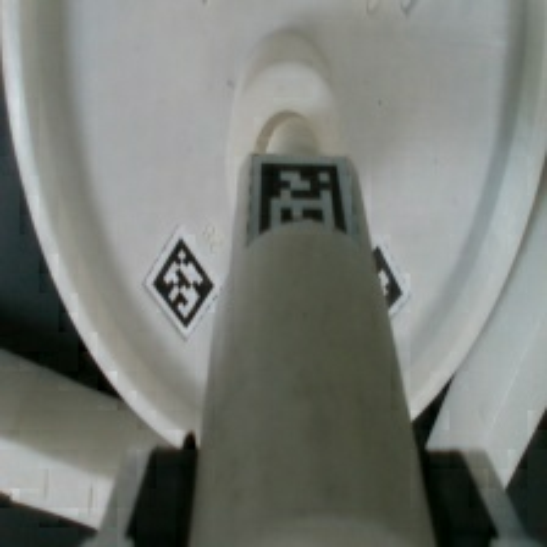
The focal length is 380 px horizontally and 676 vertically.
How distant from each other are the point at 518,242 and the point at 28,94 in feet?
0.648

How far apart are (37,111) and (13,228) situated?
4.3cm

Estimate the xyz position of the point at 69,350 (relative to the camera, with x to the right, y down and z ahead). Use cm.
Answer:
(-10.2, 2.2, 19.0)

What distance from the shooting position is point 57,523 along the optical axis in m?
0.227

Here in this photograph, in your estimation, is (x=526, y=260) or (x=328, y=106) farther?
(x=526, y=260)

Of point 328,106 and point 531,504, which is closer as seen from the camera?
point 328,106

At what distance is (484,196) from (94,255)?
0.561 ft

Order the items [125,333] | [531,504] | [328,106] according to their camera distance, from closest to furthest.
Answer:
[328,106], [125,333], [531,504]

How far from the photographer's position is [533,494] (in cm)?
23.1

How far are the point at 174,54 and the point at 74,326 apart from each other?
0.303ft

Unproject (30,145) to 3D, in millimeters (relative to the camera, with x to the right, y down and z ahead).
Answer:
(-94, -26, 147)

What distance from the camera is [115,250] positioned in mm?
172

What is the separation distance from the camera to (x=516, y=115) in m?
0.158

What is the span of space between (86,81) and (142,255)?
0.046 m

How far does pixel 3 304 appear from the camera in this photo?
182 mm

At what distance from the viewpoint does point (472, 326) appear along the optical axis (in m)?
0.178

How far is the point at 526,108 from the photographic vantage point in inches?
6.10

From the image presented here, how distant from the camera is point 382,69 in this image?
153mm

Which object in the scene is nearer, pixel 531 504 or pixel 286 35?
pixel 286 35

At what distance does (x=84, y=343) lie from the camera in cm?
18.9

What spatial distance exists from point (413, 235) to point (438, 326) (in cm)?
3.0

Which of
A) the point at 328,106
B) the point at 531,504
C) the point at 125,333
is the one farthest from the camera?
the point at 531,504

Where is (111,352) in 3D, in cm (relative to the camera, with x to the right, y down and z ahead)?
(-7.6, 2.2, 17.6)
